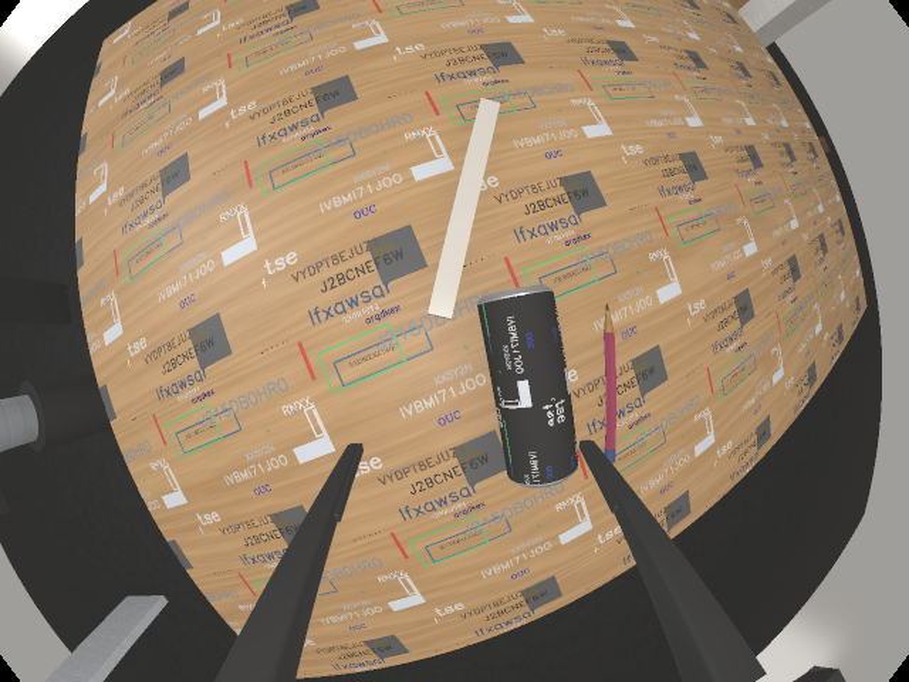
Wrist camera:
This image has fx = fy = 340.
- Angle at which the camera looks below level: 83°
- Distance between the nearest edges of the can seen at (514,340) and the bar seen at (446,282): 1.7 centimetres
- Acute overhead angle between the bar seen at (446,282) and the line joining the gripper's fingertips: 77°
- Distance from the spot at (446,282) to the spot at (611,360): 14.6 centimetres
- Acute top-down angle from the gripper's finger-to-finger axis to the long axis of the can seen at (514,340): 79°
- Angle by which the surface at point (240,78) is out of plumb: 90°
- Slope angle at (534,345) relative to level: 4°
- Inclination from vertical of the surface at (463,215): 90°
